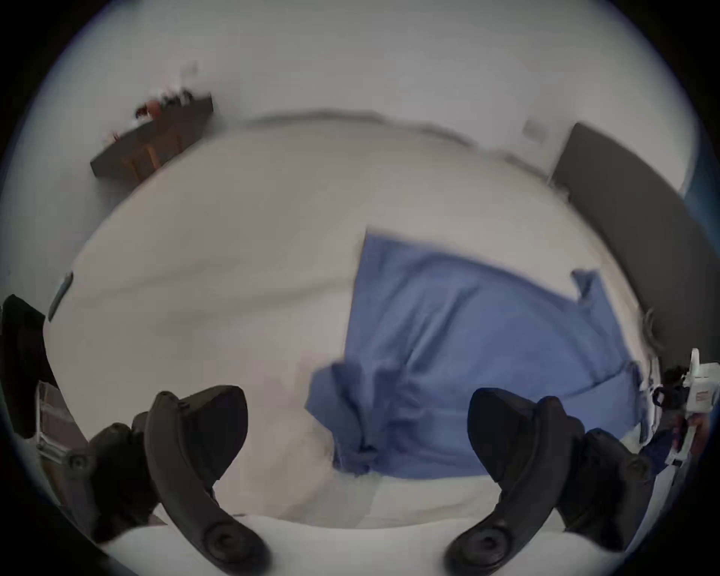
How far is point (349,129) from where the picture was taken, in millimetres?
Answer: I'd say 737 mm.
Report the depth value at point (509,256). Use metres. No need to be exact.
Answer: Around 0.33 m.
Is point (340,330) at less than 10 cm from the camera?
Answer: No.
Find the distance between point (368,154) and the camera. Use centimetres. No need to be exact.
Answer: 54 cm from the camera.
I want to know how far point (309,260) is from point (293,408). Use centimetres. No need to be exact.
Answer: They're about 18 cm apart.
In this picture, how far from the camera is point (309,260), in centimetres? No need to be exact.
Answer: Around 28 cm.
